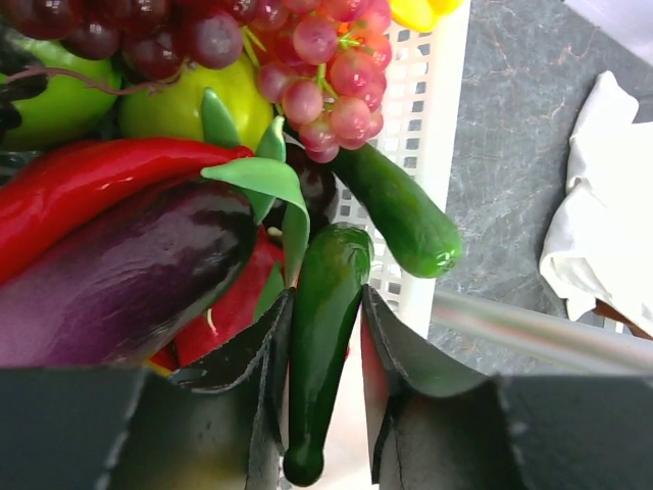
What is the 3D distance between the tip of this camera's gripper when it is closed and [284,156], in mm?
61

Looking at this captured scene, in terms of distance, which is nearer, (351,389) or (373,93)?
(373,93)

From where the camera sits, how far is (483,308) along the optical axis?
230 mm

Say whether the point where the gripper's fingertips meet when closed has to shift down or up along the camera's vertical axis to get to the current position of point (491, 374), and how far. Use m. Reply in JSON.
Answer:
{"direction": "down", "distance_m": 0.136}

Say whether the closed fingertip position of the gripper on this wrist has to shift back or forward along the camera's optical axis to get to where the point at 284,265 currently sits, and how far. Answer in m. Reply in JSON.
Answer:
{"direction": "forward", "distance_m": 0.027}

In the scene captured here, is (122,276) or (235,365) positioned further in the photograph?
(122,276)

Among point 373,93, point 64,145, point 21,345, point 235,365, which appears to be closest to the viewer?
point 235,365

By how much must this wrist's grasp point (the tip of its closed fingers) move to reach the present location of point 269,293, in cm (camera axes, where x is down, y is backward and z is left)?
(0.1, -2.2, 2.5)

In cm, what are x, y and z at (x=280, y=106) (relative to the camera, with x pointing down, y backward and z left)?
(-6.6, -18.7, 2.5)

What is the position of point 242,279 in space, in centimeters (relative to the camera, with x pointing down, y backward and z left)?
(1.4, -17.3, 3.9)

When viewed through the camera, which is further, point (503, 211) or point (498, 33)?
point (503, 211)

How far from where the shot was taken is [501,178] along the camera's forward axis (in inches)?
17.23

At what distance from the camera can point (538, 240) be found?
1.649 ft

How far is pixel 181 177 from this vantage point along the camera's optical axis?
0.458 ft

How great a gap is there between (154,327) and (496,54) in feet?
1.389

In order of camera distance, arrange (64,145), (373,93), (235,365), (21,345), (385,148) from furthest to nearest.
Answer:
(385,148)
(373,93)
(64,145)
(21,345)
(235,365)

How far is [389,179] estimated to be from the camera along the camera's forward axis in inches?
8.06

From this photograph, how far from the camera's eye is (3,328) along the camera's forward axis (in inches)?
3.95

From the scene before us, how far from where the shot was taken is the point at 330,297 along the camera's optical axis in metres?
0.129

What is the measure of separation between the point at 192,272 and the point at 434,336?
32.5 cm

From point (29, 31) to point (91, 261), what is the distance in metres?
0.063

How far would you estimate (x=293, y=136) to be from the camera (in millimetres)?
201

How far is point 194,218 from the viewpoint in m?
0.131

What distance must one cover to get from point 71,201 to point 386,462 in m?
0.118

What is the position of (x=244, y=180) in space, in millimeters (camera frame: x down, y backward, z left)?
(-19, -117, 26)

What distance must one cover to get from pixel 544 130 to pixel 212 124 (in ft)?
1.468
